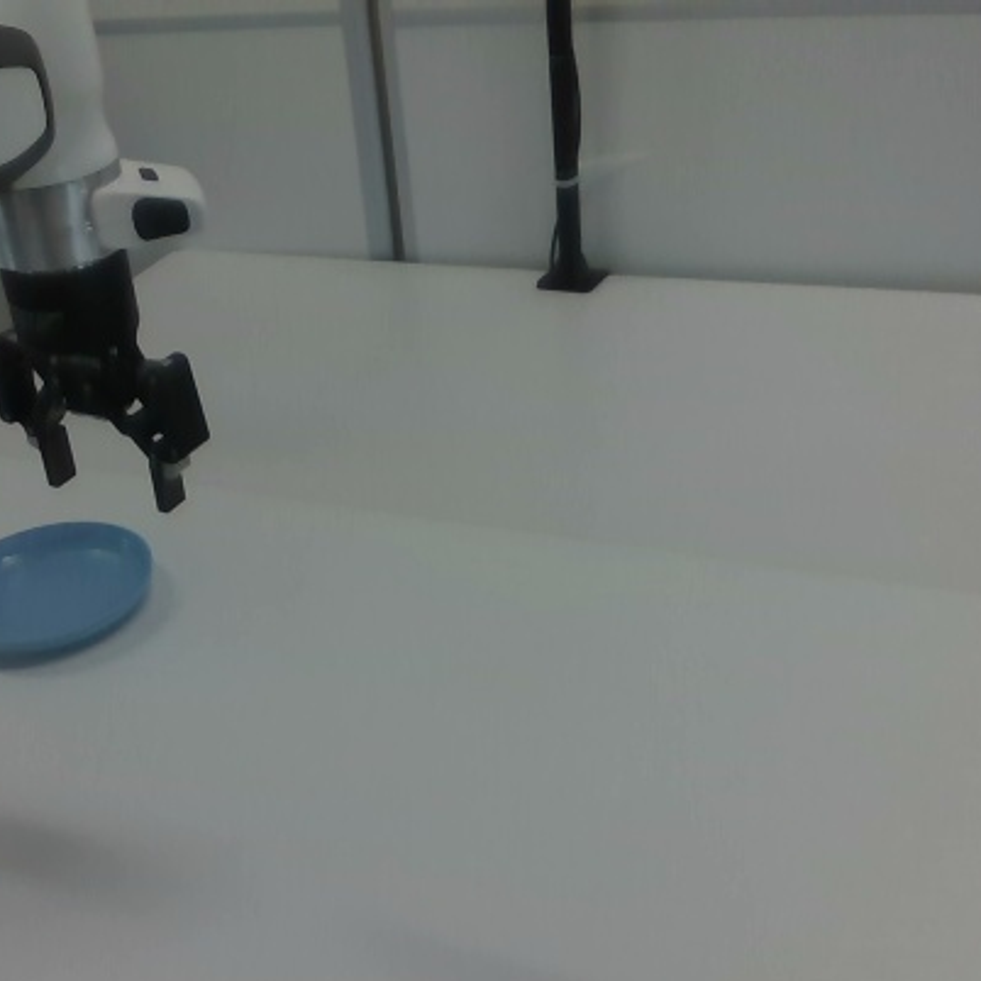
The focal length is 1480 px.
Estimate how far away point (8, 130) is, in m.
0.74
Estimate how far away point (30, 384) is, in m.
0.96
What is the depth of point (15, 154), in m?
0.75
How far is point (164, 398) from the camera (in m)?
0.88
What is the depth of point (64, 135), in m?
0.80
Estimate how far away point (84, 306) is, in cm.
85.5
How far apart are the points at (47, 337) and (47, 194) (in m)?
0.09
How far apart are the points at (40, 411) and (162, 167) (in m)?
0.17
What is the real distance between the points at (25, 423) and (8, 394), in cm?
2.1
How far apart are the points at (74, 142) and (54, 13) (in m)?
0.07
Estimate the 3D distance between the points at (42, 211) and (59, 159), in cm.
2.9
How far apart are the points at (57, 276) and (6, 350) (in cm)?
8.6
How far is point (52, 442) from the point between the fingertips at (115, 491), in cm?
5.2
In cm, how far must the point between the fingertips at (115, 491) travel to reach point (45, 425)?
6.1
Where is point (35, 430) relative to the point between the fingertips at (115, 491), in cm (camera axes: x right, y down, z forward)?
-5.0, -3.9, -0.9
